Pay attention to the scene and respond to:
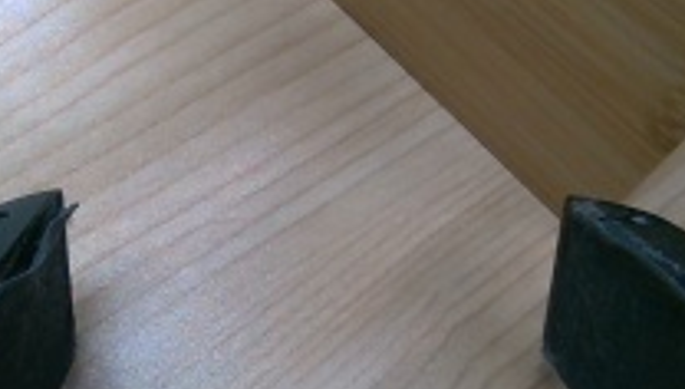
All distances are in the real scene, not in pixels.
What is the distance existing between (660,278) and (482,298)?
40mm

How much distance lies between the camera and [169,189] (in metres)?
0.115

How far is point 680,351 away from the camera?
0.073m

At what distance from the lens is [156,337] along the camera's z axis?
0.101 meters

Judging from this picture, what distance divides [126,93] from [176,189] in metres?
0.022

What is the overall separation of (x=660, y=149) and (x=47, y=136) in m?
0.092

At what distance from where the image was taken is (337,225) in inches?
4.59

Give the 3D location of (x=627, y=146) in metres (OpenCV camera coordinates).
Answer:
(0.039, -0.006, 0.105)

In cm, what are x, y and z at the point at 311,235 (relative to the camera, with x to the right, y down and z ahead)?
(-0.5, 0.7, 11.5)

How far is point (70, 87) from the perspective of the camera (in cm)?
12.2

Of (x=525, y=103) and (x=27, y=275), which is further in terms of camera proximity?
(x=525, y=103)

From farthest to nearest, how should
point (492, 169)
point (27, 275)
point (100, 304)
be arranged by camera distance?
1. point (492, 169)
2. point (100, 304)
3. point (27, 275)

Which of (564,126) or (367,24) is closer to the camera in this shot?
(564,126)

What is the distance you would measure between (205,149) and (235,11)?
3.2cm

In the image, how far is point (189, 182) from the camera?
0.380 ft

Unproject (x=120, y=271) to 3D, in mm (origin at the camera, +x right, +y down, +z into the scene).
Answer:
(-34, 12, 106)

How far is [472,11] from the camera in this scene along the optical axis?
0.115 m

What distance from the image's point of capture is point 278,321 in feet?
0.348

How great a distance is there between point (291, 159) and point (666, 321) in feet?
0.212

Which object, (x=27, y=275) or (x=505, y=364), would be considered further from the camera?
(x=505, y=364)

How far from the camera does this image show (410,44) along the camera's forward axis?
130 millimetres

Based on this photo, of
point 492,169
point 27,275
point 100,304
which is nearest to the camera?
point 27,275

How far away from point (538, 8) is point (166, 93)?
61 mm
